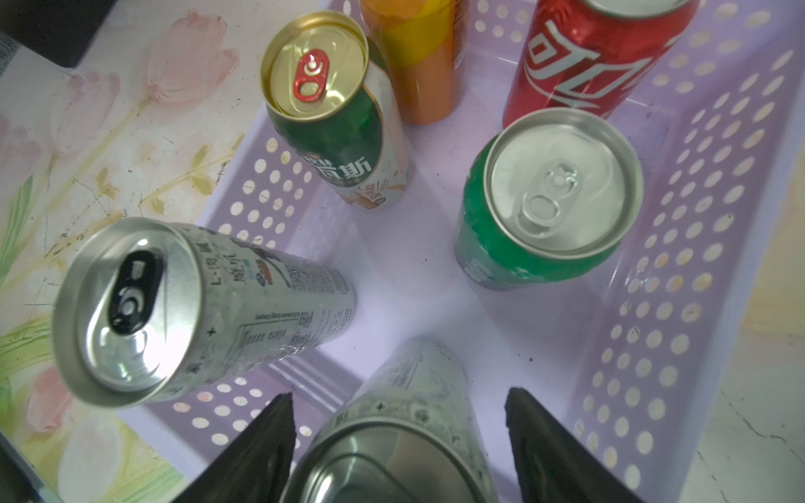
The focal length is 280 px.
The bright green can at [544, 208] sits 8.3 cm from the gripper's fingertips.
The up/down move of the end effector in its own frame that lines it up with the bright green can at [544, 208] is 5.3 cm up.
